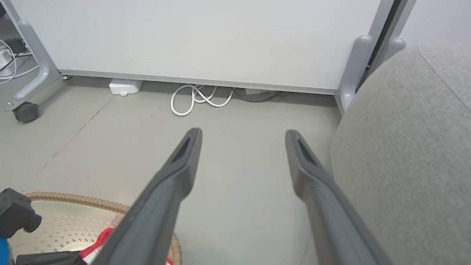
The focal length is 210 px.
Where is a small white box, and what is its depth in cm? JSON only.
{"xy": [124, 85], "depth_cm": 71.7}
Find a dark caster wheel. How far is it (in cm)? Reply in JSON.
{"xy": [25, 112], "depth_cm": 61.3}
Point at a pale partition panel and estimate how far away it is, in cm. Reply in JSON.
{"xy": [194, 22], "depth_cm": 53.7}
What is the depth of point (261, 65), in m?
0.596
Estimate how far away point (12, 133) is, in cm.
59.8
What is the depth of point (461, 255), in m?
0.121
